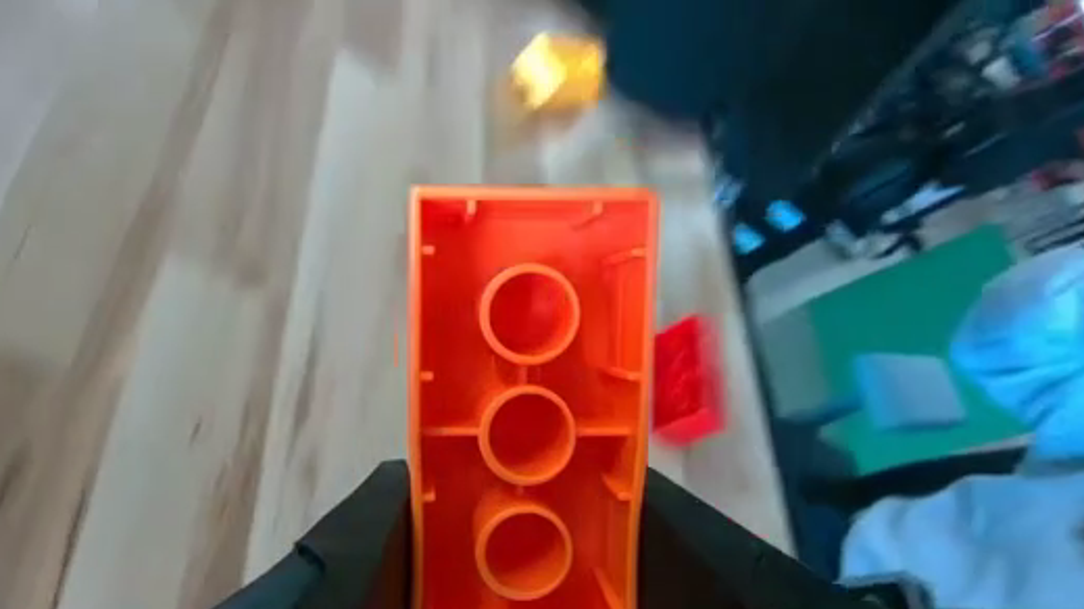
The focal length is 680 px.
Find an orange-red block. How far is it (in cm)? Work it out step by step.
Pixel: (534, 257)
Edge pixels: (409, 428), (647, 428)
Span in the image = 647 − 409 = 238 px
Actual span ≈ 3.0 cm
Depth = focal length × actual span / span in the image = 680 × 3.0 / 238 = 8.6 cm
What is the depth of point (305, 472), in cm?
21.3
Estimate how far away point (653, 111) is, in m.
0.50
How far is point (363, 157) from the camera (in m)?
0.29
